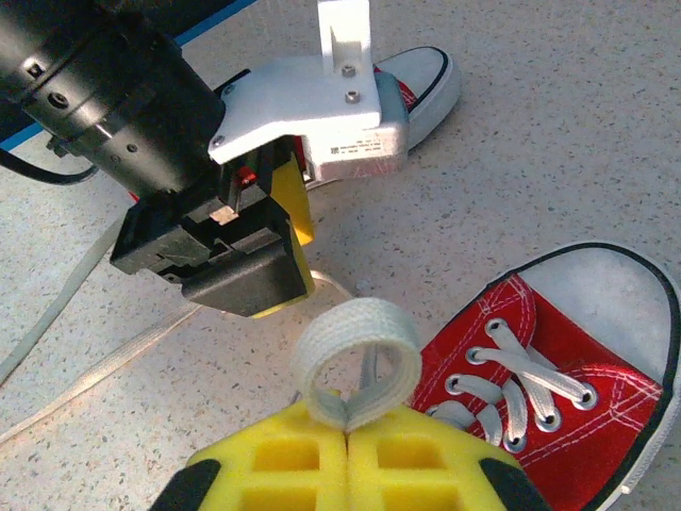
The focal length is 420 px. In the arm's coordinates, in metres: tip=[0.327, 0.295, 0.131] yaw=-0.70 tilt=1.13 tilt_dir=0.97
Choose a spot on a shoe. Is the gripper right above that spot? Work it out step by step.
Shoe: pixel (554, 367)
Spot straight below the gripper: (348, 414)
Error right in the picture ≈ 0.066 m
Error up in the picture ≈ 0.036 m
Picture right, in the arm's axes = (cos(yaw), sin(yaw)) = (cos(-0.70), sin(-0.70)) = (0.765, -0.644)
Picture up, in the arm's axes = (-sin(yaw), cos(yaw)) = (0.644, 0.765)
Move = error right * picture right + error up * picture up = 0.066 * (0.765, -0.644) + 0.036 * (0.644, 0.765) = (0.074, -0.015) m
Goal = tip + move = (0.327, 0.295) + (0.074, -0.015) = (0.401, 0.280) m
Length of the move = sqrt(0.074^2 + (-0.015)^2) = 0.076 m
Lined up (within 0.02 m)? 0.076 >= 0.02, so no
